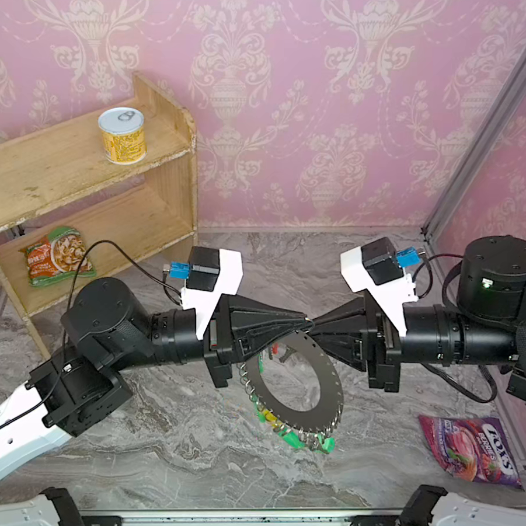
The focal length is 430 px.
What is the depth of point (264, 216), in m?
1.24
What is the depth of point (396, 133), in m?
1.03
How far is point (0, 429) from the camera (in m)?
0.42
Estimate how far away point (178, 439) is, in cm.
86.2
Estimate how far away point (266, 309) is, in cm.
44.1
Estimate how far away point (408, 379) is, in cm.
93.6
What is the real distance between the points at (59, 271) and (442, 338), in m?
0.68
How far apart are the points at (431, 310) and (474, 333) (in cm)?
4.1
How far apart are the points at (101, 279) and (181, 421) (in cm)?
56.7
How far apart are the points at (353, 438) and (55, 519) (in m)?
0.56
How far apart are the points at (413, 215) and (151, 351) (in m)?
1.06
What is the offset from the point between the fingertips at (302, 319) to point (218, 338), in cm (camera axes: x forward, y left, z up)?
-3.4, 8.9, -1.5
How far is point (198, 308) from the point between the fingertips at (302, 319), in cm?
10.8
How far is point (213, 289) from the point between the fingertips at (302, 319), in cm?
11.5
